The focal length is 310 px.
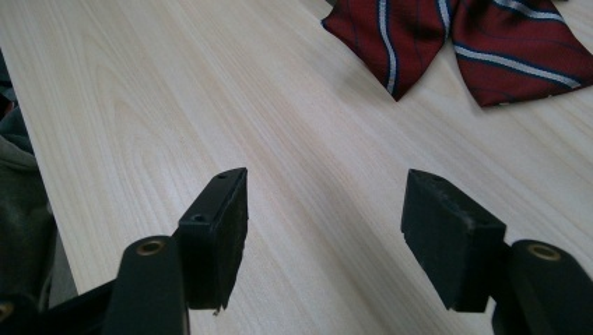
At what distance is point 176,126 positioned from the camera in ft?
0.651

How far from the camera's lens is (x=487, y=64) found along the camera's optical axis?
0.529 ft

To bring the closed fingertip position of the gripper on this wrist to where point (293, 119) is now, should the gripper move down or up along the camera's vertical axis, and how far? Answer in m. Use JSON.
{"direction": "up", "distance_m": 0.035}

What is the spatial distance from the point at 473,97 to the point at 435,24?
0.149 ft

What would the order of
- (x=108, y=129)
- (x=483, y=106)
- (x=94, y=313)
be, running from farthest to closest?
1. (x=108, y=129)
2. (x=483, y=106)
3. (x=94, y=313)

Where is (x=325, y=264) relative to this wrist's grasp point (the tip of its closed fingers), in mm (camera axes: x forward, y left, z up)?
(40, -6, -42)

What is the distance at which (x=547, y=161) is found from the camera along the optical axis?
147 millimetres

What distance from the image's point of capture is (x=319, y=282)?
0.150 metres

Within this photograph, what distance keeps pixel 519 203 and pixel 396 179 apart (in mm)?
57

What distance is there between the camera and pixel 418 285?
0.141 meters

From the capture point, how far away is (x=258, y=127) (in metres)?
0.186

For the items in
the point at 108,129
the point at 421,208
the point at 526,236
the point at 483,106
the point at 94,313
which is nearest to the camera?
the point at 94,313

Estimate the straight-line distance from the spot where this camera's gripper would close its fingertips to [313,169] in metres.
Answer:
0.058

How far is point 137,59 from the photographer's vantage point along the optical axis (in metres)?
0.226

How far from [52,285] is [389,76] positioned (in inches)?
11.83

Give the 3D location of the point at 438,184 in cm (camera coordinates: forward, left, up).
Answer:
(8.7, -4.1, -0.5)

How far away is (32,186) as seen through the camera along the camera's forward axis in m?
0.281

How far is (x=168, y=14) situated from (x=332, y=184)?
0.620ft

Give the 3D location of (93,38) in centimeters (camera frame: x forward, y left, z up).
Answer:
(24.5, 16.5, 10.5)

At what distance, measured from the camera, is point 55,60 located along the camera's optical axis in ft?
0.805

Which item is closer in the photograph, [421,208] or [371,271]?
[421,208]

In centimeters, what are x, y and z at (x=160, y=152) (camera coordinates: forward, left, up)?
(19.4, 8.7, 0.9)

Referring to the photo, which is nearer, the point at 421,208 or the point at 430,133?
the point at 421,208

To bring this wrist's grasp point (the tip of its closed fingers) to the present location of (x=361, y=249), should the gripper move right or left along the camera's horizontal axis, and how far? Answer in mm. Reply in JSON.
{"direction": "right", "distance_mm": 24}

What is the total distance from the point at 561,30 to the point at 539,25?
0.010 meters

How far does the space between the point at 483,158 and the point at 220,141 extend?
0.481 feet

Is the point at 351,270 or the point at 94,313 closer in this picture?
the point at 94,313
